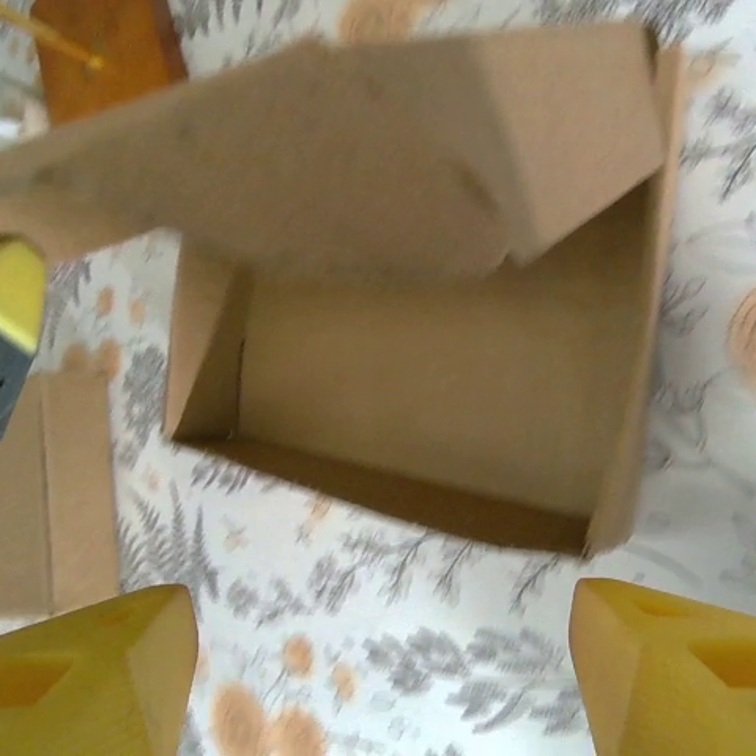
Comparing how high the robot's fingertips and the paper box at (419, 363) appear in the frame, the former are lower.
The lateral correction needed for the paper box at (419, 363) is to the right.
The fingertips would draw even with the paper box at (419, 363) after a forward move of 15.6 centimetres.
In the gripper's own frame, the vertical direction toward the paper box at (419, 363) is down.
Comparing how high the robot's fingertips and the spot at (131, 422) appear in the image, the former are lower.
